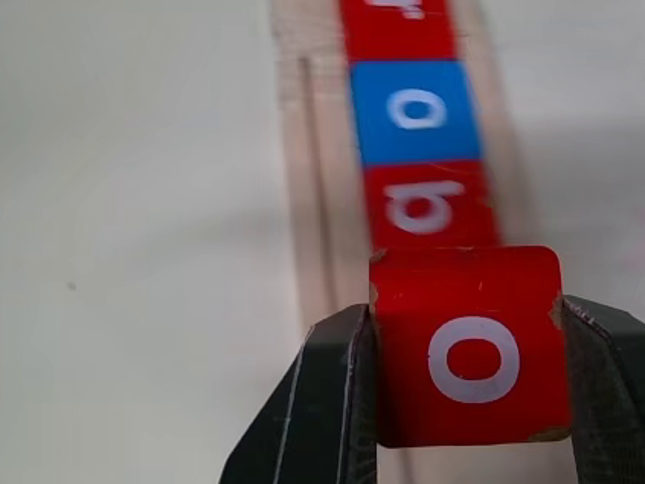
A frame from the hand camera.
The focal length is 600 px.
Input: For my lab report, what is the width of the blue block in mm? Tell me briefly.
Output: Around 31 mm across.
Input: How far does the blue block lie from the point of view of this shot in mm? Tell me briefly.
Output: About 154 mm from the camera.
